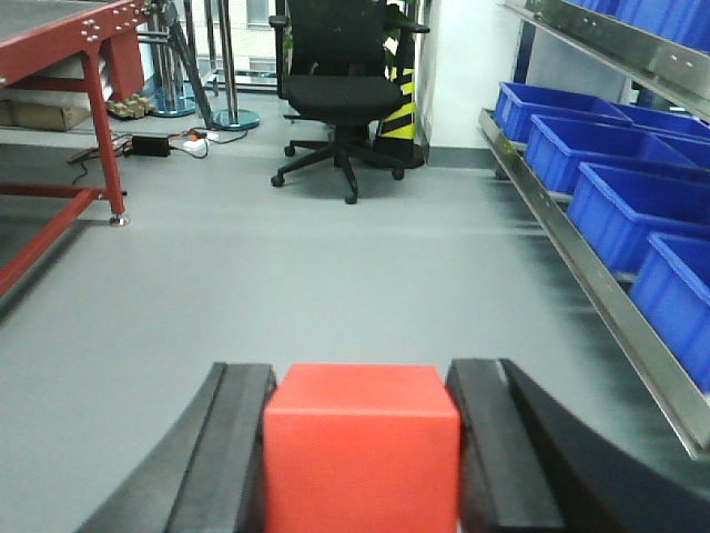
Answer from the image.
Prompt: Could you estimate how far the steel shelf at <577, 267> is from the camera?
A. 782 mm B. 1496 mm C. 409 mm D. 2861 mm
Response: B

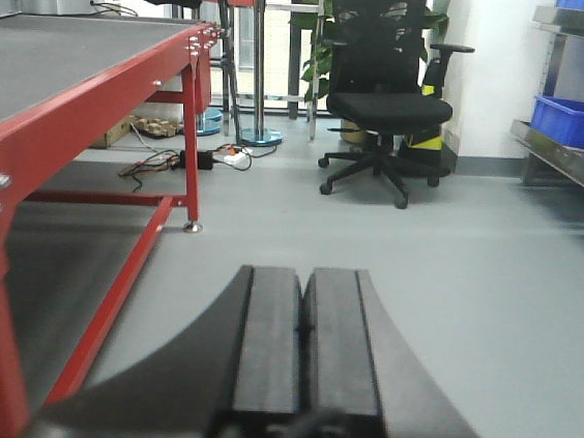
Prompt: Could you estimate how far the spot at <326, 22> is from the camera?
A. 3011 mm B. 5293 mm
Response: A

